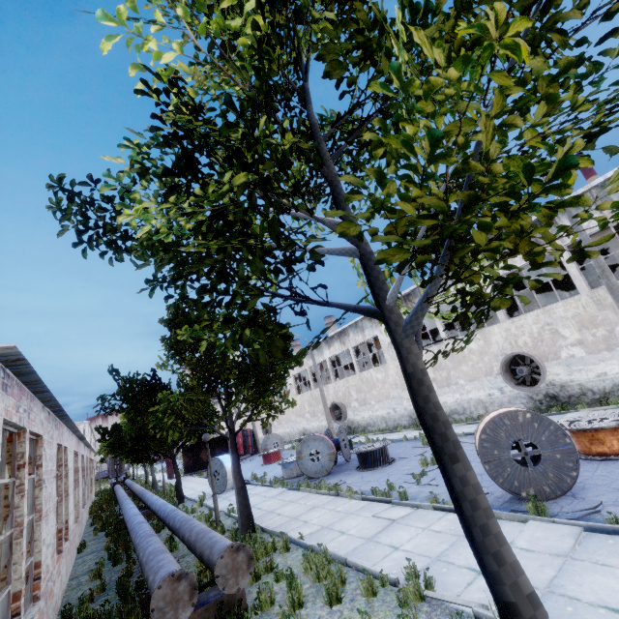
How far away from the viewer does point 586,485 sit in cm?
757

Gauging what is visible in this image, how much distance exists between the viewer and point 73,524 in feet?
41.5

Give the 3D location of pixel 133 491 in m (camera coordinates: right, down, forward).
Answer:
(-12.36, 12.84, 21.80)

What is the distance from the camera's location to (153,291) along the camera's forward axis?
4543mm

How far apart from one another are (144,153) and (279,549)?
31.2 feet

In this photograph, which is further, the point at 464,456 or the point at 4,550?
the point at 4,550

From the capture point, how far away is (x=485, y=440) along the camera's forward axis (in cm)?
797

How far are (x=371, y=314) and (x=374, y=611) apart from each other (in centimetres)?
514

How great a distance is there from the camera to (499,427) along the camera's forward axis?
25.9 feet

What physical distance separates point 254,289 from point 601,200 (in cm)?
1888

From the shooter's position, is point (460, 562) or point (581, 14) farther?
point (460, 562)

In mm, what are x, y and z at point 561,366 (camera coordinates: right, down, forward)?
(13279, 2982, 16312)

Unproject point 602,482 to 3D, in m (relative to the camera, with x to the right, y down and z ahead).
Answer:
(7.10, 4.19, 7.51)

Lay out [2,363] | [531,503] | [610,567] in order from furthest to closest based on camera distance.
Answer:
[531,503]
[610,567]
[2,363]

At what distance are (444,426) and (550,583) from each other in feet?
13.6

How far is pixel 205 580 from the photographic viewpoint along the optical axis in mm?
7266

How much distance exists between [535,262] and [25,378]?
7589 millimetres

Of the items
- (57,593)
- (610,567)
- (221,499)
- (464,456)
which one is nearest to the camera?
(464,456)

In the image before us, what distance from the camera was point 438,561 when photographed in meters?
6.04

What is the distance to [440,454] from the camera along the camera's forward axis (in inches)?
119

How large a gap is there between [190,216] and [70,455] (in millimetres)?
14301

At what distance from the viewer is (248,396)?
37.8 feet

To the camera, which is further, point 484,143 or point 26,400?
point 26,400
